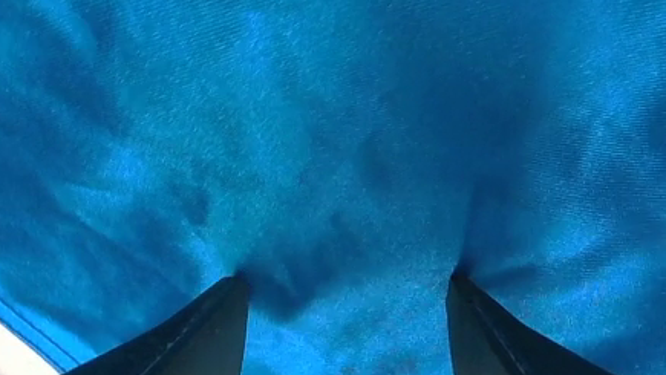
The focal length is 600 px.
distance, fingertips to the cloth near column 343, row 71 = 6 cm
